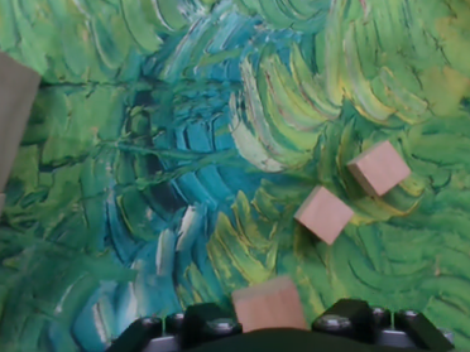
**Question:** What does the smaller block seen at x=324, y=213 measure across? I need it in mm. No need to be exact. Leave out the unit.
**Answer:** 22

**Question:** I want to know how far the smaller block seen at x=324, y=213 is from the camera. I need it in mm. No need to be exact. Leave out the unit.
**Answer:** 271

